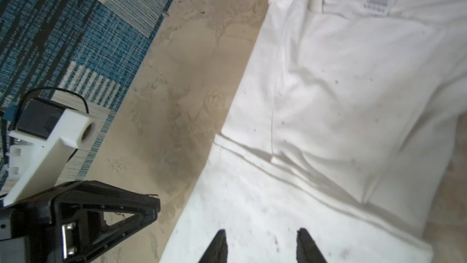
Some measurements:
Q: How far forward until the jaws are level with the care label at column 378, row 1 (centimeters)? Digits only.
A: 18.8
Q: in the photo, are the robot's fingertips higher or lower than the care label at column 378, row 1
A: Lower
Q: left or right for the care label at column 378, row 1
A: right
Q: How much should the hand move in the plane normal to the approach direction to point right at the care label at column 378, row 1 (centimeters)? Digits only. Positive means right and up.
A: [+13.2, +11.4]
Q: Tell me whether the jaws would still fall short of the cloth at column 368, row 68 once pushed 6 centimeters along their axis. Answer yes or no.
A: Yes
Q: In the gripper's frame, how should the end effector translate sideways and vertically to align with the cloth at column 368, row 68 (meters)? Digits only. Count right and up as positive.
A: [+0.112, +0.055]
